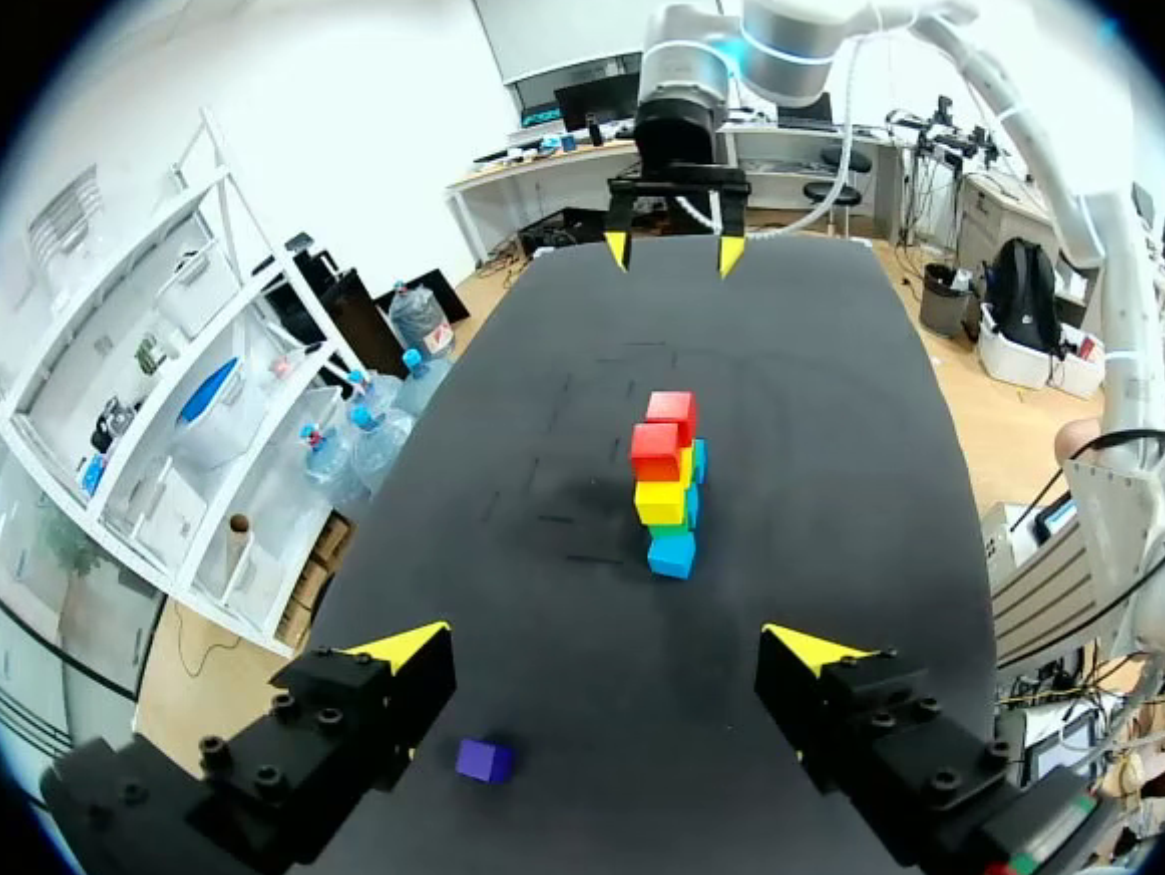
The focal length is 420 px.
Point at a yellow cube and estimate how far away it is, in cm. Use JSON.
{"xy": [660, 498], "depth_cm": 28.6}
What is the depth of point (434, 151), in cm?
208.7
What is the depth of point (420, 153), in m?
2.003
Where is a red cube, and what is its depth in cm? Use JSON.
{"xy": [656, 452], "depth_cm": 27.2}
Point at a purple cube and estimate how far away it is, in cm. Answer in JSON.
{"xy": [488, 763], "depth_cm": 25.1}
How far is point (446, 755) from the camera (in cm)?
28.3
